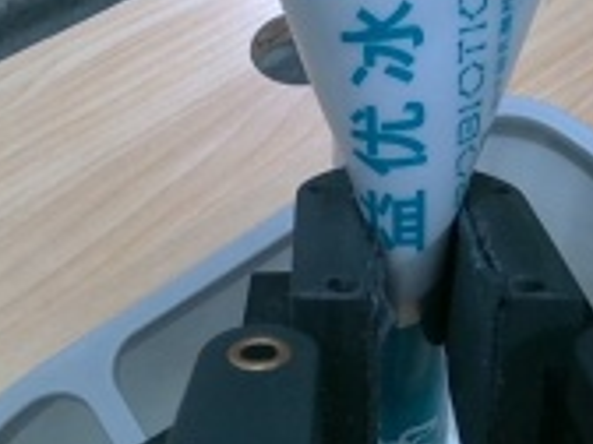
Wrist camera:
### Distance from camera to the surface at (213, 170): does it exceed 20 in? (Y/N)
N

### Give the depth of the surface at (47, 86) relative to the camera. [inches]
13.8 in

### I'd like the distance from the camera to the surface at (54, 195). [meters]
0.314 m

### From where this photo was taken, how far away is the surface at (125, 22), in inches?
14.6 in

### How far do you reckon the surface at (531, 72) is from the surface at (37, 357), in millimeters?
232 mm

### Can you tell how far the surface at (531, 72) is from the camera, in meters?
0.330 m

